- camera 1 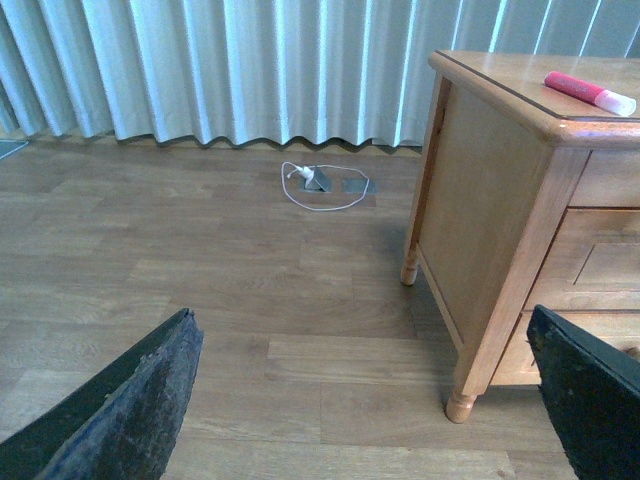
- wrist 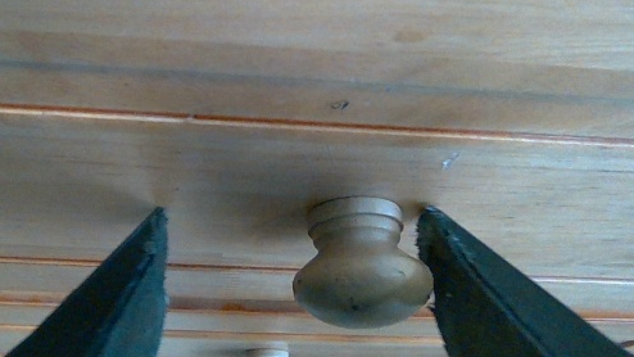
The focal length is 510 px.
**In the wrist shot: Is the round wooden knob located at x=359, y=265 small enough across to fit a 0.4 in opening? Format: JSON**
{"estimate": false}

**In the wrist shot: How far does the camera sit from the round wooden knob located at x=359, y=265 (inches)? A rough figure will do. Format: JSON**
{"estimate_in": 3}

